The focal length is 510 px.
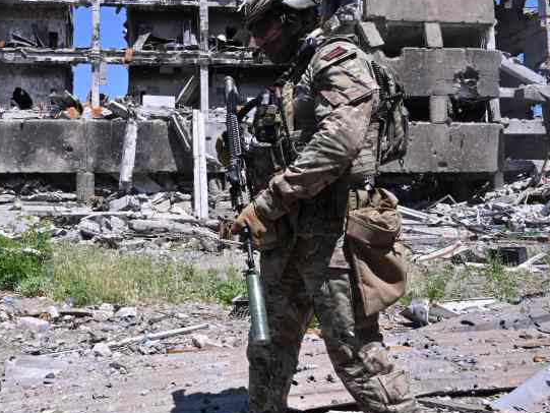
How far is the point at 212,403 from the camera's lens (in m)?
2.76

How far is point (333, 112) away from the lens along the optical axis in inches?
72.8

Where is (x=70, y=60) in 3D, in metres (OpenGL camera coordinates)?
(-8.98, 6.42, -21.39)

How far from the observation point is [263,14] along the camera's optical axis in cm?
213

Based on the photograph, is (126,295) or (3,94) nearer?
(126,295)

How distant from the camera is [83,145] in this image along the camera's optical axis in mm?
12783

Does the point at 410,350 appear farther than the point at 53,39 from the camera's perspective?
No

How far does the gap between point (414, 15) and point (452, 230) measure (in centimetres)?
871

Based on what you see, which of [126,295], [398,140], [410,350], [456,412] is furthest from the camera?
[126,295]

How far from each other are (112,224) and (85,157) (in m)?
3.90

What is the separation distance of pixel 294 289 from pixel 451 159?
50.0ft

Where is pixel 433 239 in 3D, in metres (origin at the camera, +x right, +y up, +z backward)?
(2.96, -0.62, -10.38)

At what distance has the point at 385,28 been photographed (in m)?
17.5

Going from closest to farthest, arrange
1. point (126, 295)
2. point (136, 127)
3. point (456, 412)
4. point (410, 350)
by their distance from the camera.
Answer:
1. point (456, 412)
2. point (410, 350)
3. point (126, 295)
4. point (136, 127)

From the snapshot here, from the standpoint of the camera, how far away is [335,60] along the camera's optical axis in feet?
6.28

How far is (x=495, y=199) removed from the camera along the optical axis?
15.4 meters

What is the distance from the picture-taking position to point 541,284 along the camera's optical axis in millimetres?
6679

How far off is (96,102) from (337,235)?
70.7 ft

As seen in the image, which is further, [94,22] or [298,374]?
[94,22]

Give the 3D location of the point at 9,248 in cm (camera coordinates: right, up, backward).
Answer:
(-321, -52, -585)

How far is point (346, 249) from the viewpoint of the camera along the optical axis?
193cm

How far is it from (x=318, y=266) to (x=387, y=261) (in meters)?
0.24

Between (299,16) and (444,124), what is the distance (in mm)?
15206
